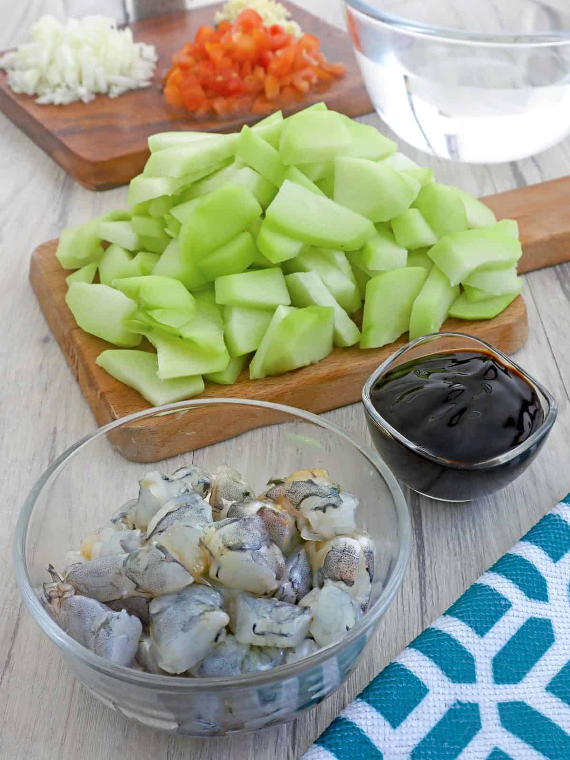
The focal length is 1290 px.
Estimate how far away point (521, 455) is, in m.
0.551
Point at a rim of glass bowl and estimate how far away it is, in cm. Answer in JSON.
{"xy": [217, 681], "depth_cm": 42.9}
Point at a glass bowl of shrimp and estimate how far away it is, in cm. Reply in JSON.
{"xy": [214, 562], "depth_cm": 46.1}
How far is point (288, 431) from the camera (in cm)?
55.9
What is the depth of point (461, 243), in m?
0.682
